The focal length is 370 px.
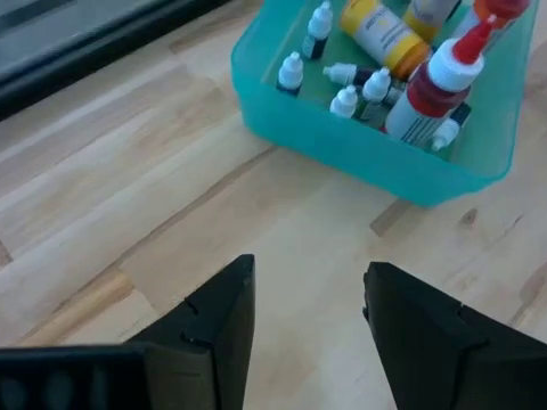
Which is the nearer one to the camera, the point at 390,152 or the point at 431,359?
the point at 431,359

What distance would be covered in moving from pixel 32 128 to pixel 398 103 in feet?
0.87

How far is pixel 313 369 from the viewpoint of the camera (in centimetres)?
23.0

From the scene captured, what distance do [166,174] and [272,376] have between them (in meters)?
0.15

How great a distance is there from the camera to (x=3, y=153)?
0.26 meters

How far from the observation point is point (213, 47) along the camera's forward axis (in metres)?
0.32

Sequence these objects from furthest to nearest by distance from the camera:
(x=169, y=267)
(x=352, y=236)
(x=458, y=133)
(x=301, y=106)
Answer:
(x=458, y=133) → (x=352, y=236) → (x=169, y=267) → (x=301, y=106)

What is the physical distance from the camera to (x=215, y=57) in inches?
12.25

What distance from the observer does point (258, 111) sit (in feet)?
0.82

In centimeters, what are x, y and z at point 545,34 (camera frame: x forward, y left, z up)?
(36.4, -27.4, 17.2)

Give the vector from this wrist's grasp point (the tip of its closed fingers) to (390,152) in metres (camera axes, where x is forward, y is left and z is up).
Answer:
(0.118, -0.060, 0.053)

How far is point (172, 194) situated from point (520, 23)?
0.990 feet

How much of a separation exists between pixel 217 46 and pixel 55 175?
16.5 cm

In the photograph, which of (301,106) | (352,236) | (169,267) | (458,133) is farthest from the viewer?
(458,133)

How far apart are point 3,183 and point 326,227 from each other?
0.739 feet

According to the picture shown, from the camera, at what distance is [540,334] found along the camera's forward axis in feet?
0.83

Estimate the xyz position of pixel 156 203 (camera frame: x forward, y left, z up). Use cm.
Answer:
(26.0, 8.1, 0.1)

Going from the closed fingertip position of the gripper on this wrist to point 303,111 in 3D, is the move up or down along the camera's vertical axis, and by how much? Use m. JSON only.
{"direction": "up", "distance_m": 0.077}

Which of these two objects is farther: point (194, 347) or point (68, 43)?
point (68, 43)

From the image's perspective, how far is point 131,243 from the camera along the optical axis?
0.25m

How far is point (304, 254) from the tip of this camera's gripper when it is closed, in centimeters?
14.9

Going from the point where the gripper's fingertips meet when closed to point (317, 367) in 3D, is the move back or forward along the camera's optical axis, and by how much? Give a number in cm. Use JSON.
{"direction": "forward", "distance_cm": 12.1}

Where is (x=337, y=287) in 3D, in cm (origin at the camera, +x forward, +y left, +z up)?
(25.0, -4.4, -5.6)

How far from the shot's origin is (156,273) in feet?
0.80

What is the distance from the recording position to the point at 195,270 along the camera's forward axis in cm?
24.6

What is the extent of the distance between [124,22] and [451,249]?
0.31 meters

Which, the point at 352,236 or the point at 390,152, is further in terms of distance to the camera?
the point at 352,236
